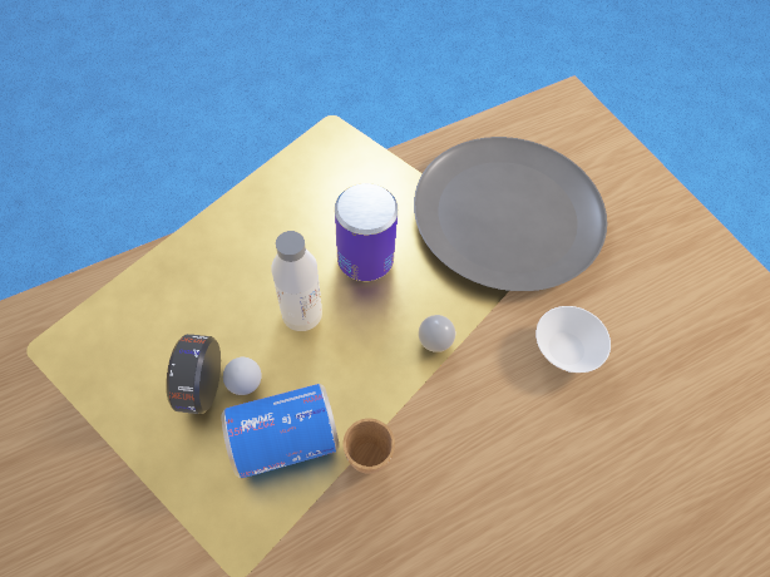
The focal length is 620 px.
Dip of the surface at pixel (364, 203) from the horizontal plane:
0°
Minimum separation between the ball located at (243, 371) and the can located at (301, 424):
22 millimetres
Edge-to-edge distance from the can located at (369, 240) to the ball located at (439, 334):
87 millimetres
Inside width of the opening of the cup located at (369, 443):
47 millimetres
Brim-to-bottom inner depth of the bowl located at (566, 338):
28 millimetres
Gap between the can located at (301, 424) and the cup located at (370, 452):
5 millimetres
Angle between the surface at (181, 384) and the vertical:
52°
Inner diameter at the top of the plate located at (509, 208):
252 millimetres
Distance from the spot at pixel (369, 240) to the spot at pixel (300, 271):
99 millimetres
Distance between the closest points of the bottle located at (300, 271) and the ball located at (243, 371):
64 millimetres
